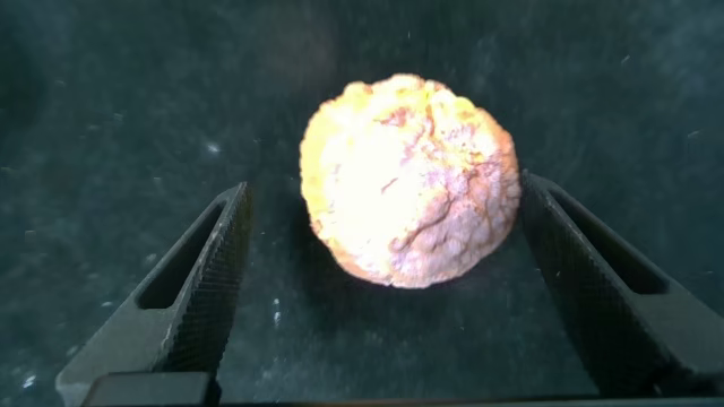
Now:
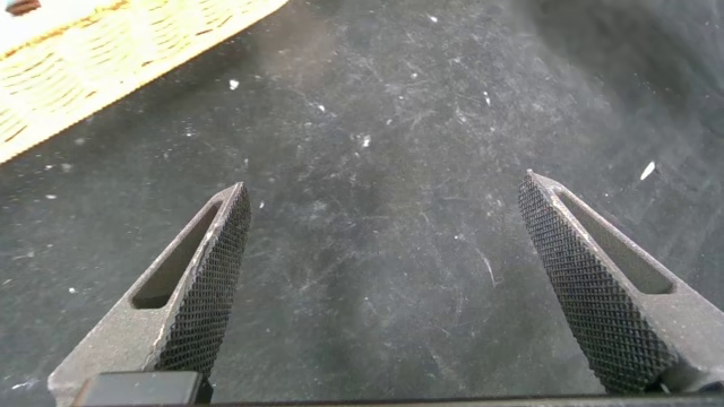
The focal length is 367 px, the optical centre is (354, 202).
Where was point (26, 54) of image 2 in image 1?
out of view
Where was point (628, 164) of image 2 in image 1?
out of view
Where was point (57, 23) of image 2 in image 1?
out of view
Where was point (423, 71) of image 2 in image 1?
hidden
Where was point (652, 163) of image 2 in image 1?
out of view
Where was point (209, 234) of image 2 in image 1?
on the gripper
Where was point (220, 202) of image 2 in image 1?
on the gripper
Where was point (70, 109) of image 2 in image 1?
out of view
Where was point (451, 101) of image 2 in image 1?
hidden
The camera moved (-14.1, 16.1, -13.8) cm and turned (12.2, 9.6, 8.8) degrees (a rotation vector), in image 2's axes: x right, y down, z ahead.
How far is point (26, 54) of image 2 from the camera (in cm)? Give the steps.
Match in image 1: out of view, so can't triangulate
Estimated depth ~ 15.4 cm
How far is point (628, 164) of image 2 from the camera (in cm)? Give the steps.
Match in image 1: out of view, so can't triangulate
Estimated depth ~ 28.6 cm
